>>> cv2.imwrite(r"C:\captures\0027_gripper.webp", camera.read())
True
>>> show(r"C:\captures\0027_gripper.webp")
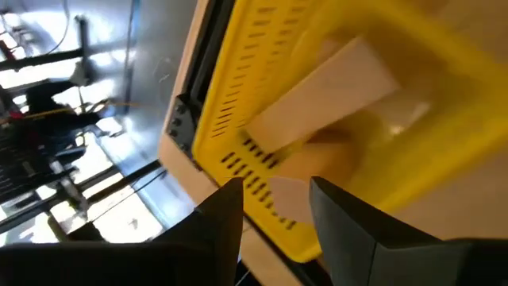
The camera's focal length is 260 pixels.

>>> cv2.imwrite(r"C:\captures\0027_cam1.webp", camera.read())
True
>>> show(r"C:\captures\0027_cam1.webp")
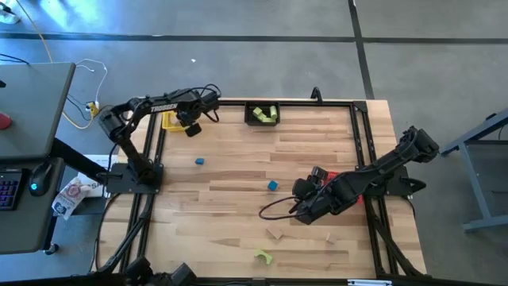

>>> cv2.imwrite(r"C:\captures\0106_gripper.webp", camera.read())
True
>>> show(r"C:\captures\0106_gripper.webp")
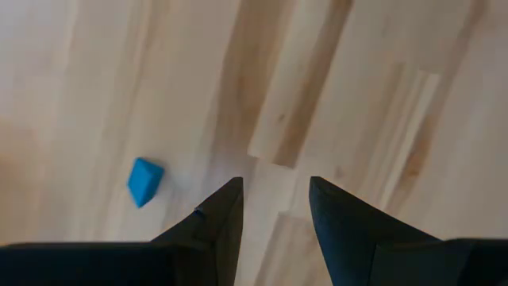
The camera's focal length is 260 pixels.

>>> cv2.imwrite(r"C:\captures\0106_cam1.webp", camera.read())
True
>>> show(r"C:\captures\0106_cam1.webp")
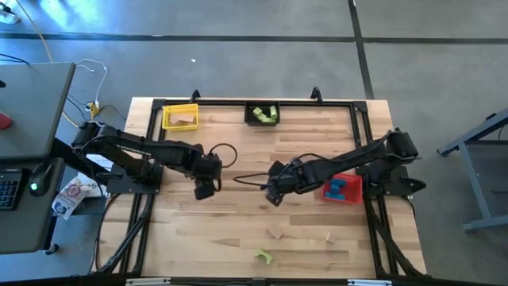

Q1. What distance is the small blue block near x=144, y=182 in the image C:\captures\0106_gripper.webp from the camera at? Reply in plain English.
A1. Looks like 21.3 cm.

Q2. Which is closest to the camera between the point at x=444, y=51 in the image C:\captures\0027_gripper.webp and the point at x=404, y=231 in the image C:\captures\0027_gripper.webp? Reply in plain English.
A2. I'd say the point at x=404, y=231 in the image C:\captures\0027_gripper.webp.

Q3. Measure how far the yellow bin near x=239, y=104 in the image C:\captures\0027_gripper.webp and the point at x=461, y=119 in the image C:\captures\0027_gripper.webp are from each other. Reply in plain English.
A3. approx 12.5 cm

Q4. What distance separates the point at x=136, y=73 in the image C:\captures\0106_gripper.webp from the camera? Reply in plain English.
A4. Around 22.5 cm.

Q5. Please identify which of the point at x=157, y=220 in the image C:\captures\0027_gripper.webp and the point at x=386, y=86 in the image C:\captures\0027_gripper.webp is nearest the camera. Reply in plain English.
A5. Looks like the point at x=386, y=86 in the image C:\captures\0027_gripper.webp.

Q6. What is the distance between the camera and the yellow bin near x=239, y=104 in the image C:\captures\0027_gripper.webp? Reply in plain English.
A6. 18.0 cm, roughly.

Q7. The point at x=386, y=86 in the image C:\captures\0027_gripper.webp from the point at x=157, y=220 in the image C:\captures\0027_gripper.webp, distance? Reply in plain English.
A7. I get 334.6 cm.

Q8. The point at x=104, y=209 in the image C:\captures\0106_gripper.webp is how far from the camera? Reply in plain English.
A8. 24.4 cm from the camera.

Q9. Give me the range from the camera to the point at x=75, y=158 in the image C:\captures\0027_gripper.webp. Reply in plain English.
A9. Looks like 272.8 cm.

